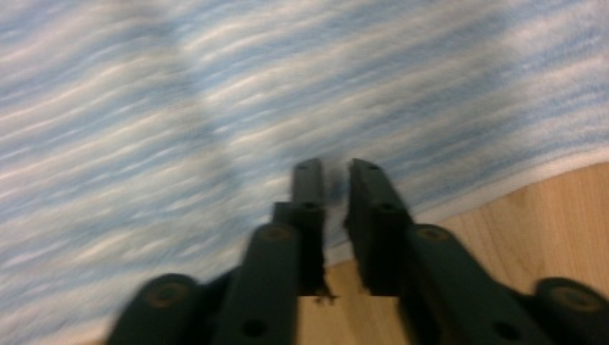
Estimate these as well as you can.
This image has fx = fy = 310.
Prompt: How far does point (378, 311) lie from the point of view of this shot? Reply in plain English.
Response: About 13.4 centimetres.

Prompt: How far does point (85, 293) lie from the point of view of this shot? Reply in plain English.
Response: About 12.7 centimetres.

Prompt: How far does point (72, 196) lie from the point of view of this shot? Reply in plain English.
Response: About 12.0 centimetres.

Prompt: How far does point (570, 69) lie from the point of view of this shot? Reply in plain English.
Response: About 11.8 centimetres.

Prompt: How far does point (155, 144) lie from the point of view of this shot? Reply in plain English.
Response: About 11.7 centimetres.

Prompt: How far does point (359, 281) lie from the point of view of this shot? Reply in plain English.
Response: About 13.1 centimetres.

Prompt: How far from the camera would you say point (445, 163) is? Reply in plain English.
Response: 12.3 centimetres.

